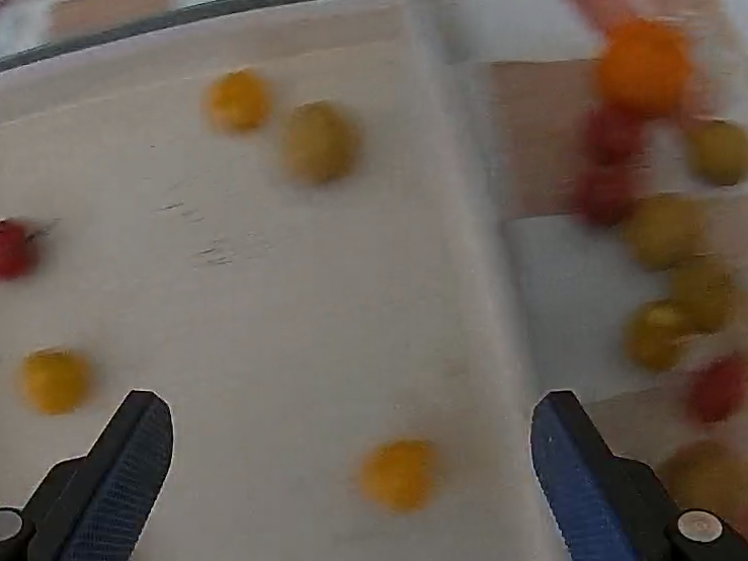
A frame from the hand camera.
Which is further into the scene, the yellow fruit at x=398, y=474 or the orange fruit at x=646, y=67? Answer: Farther: the orange fruit
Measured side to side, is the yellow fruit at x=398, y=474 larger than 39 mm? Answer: No
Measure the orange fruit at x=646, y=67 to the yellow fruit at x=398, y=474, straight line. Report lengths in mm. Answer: Looks like 163 mm.
